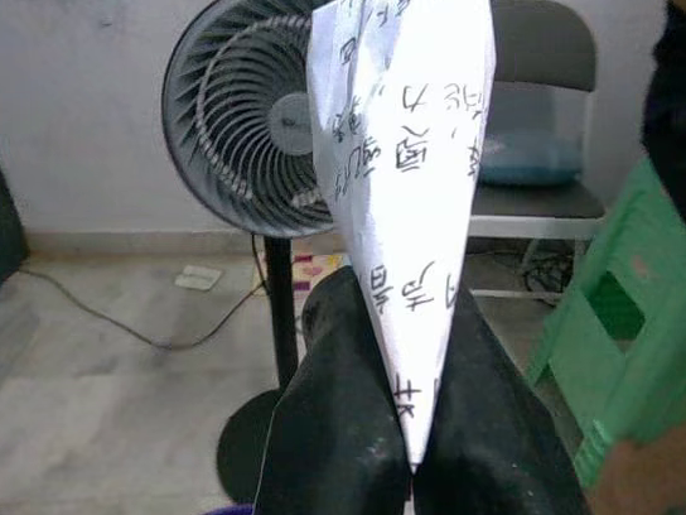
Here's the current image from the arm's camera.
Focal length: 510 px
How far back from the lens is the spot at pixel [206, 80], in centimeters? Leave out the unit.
48.5
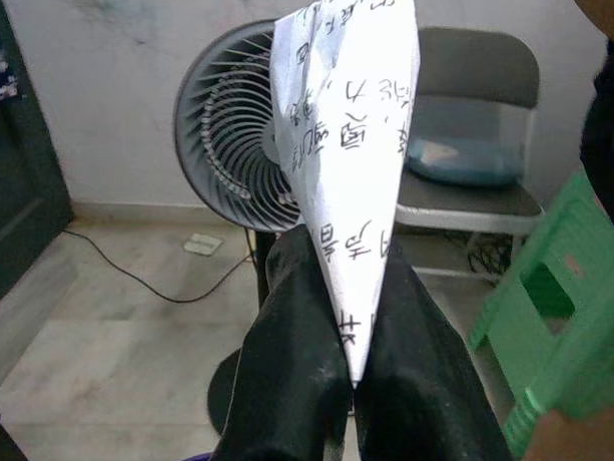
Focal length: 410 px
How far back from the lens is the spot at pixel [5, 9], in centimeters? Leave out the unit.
113.5
